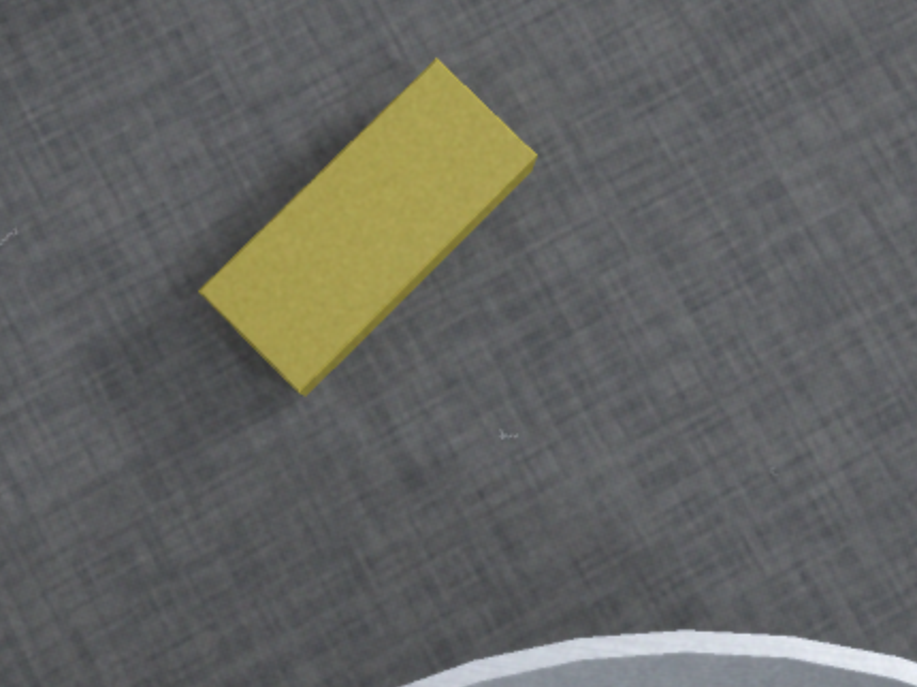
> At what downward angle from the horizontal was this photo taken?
85°.
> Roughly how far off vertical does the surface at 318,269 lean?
90°.
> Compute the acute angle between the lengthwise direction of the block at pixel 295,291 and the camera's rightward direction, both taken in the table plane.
45°.
